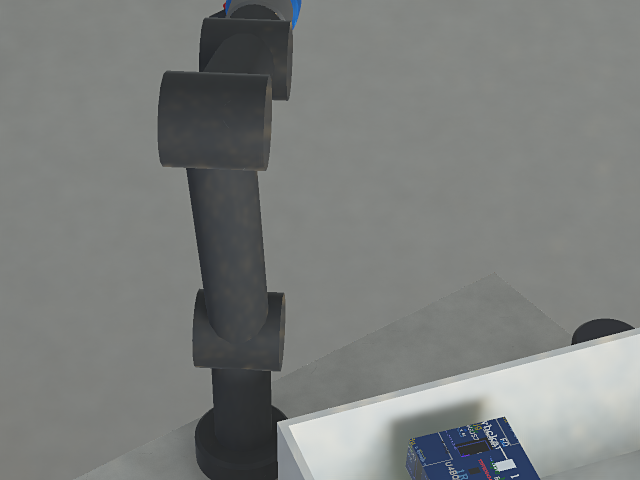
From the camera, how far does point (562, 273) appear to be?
3.237 meters

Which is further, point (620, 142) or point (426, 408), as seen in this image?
point (620, 142)

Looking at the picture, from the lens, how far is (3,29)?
154.86 inches

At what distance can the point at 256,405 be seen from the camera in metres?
1.554

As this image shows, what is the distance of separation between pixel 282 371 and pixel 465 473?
1.621 m

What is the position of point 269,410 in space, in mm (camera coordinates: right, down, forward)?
(-49, 167, 1578)

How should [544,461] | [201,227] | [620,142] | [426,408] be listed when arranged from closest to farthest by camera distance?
[201,227] < [426,408] < [544,461] < [620,142]

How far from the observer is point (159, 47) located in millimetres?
3874

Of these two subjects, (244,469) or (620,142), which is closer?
(244,469)

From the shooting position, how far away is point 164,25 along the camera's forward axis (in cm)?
395.1

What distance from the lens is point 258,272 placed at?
140.9 centimetres

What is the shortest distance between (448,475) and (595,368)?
8.39 inches

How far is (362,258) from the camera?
3270mm

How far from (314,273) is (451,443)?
1810 mm

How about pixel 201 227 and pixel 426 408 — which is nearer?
pixel 201 227

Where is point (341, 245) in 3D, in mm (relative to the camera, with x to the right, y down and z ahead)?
(44, 11, 3302)

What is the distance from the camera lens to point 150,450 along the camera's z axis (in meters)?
1.636

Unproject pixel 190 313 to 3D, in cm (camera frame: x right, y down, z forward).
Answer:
(-25.2, 14.3, 313.9)

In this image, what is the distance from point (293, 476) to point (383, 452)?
115mm

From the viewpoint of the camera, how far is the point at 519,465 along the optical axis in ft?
4.648

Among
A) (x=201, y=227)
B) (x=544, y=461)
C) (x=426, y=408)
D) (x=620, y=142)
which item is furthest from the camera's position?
(x=620, y=142)

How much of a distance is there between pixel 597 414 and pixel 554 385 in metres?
0.078

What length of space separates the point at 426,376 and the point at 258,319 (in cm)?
31.3
